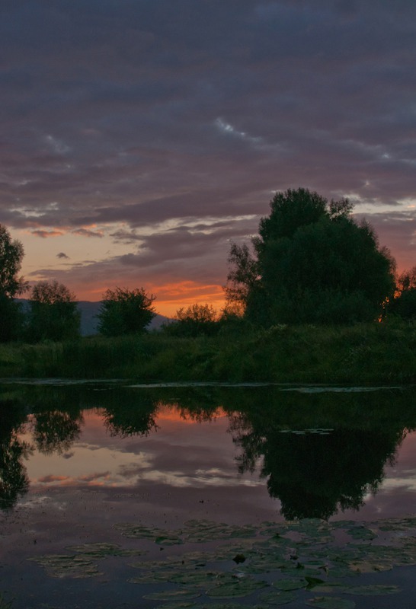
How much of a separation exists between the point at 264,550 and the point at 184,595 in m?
1.33

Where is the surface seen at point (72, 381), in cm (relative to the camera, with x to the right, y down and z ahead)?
(-646, 367, 3109)

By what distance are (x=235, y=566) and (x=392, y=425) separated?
10303 mm

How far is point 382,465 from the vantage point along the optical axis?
448 inches

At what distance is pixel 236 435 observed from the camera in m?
15.0

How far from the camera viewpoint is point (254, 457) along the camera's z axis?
1238 cm

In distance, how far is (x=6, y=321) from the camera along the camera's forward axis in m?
69.2

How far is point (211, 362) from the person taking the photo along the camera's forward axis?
30.8 metres

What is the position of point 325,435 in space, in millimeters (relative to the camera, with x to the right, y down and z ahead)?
(2559, 2857, 14234)

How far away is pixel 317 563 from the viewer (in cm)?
622

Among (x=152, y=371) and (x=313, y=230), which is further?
(x=313, y=230)

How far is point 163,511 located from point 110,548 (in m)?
1.83

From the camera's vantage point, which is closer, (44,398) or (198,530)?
(198,530)

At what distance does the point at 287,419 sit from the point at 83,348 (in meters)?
19.7

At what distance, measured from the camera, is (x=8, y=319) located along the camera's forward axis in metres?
69.4

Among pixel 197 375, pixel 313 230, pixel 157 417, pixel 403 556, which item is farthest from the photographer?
pixel 313 230

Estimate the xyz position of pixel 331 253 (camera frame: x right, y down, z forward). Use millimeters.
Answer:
(9706, -4057, 51656)

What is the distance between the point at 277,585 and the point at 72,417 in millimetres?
14163

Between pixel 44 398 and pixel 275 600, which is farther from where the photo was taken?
pixel 44 398

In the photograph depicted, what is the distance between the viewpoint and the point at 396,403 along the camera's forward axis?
19391mm

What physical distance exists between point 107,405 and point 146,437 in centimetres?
625

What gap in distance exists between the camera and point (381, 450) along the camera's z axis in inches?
500

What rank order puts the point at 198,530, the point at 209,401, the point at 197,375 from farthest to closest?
the point at 197,375 > the point at 209,401 > the point at 198,530
